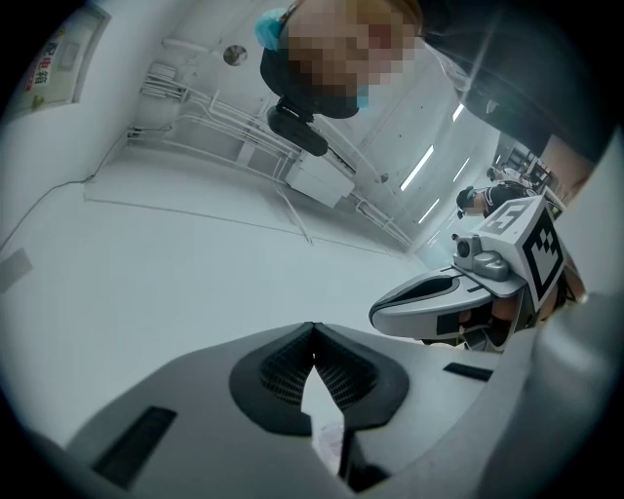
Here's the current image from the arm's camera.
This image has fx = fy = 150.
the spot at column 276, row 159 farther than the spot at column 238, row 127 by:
0.535 m.
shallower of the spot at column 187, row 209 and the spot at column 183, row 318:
The spot at column 183, row 318.
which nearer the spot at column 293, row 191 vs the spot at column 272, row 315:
The spot at column 272, row 315.
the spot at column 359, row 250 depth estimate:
2.021 m.
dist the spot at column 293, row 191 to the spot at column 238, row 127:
1.175 m.
